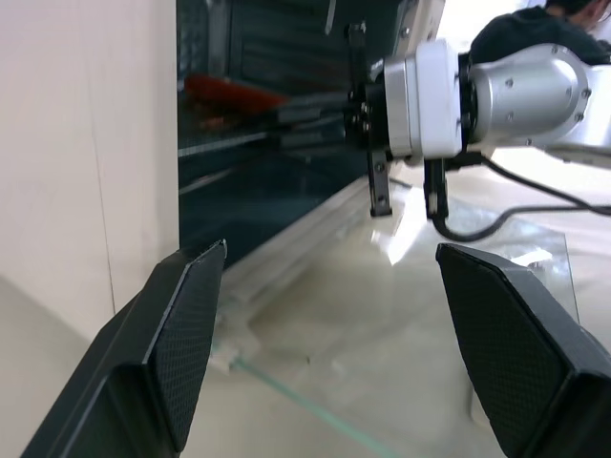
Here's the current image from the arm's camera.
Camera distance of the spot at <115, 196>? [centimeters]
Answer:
Approx. 12.0 centimeters
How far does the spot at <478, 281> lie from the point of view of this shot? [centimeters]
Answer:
Approx. 8.1 centimeters
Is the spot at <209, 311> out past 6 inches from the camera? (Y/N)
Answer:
N
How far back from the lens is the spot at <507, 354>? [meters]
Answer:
Approx. 0.069 meters
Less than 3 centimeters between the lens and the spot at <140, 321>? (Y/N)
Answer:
N
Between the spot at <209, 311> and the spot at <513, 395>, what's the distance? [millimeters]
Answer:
Approx. 64 millimeters
